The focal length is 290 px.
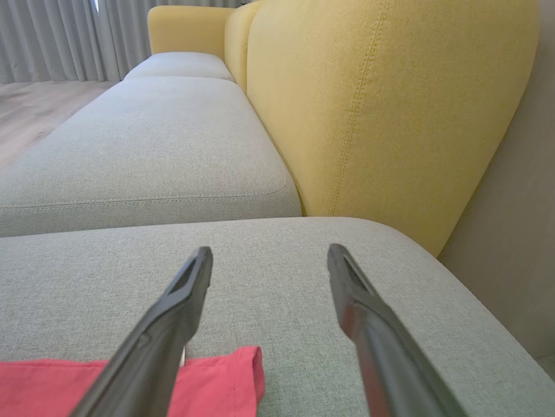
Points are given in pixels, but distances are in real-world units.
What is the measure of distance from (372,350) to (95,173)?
52.8 cm

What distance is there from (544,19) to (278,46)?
20.80 inches

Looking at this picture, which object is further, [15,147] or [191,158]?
[15,147]

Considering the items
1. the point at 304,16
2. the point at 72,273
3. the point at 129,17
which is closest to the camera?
the point at 72,273

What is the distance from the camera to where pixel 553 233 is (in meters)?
0.434

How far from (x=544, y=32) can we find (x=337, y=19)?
1.033 feet

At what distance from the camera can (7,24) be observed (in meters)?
2.580

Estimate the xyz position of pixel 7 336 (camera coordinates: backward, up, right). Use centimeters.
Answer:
(-18.3, -9.1, -19.5)

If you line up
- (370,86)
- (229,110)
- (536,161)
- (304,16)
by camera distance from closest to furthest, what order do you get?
(370,86), (536,161), (304,16), (229,110)

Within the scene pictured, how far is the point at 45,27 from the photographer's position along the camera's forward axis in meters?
2.680

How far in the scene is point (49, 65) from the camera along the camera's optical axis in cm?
282.3

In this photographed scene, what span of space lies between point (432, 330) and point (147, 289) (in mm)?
248

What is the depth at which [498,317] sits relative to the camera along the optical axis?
516 millimetres

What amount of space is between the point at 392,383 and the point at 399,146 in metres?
0.438

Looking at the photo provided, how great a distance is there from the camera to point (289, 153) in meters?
0.642

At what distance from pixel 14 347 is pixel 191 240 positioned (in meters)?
0.172

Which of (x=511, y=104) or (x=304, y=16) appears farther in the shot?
(x=304, y=16)

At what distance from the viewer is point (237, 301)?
23.7cm

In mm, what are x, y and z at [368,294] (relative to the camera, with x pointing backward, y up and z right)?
(-84, -26, 27)

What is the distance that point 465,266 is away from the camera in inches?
22.65

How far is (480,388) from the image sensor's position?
197 mm

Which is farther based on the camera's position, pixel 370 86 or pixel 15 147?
pixel 15 147

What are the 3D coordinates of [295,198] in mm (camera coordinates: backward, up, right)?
(-546, 19, 33)
